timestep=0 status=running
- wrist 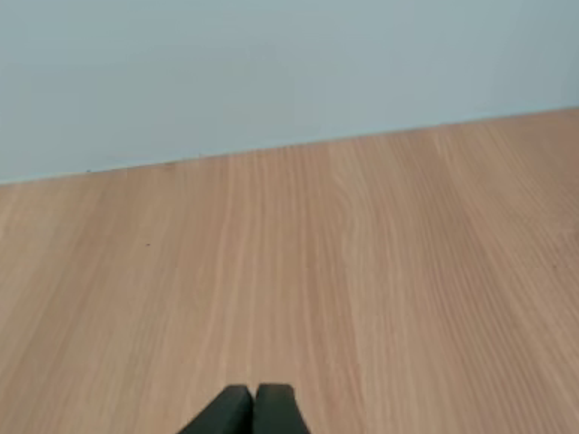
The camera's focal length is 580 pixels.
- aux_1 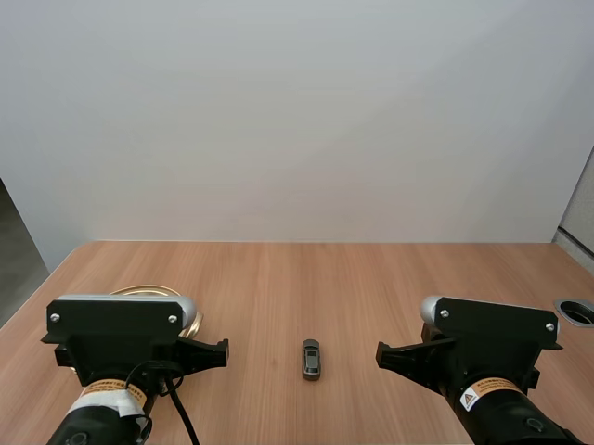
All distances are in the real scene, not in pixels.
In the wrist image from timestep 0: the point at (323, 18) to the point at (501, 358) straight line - 27.8 centimeters
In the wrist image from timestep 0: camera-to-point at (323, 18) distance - 43.0 centimeters
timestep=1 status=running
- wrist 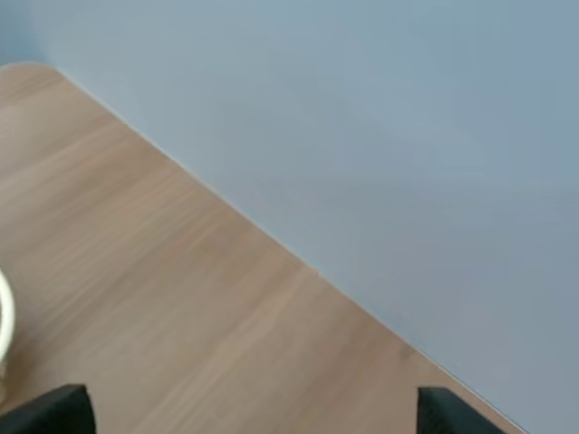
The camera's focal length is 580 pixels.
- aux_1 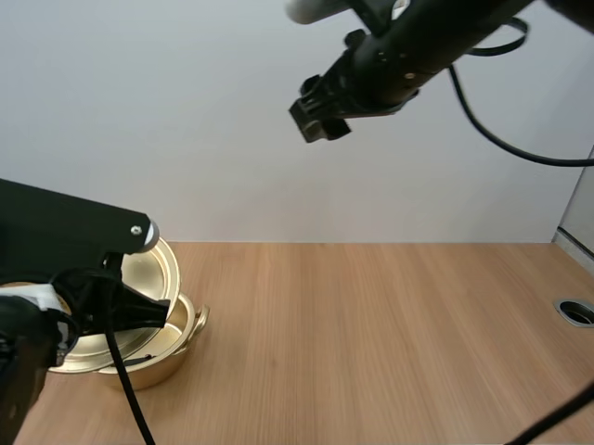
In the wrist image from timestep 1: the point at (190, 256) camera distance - 58.3 centimeters
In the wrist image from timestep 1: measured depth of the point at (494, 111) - 37.2 centimeters
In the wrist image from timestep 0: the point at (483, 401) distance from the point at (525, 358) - 3.4 centimeters
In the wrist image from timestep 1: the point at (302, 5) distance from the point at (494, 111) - 15.6 centimeters
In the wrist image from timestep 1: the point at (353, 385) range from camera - 52.9 centimeters
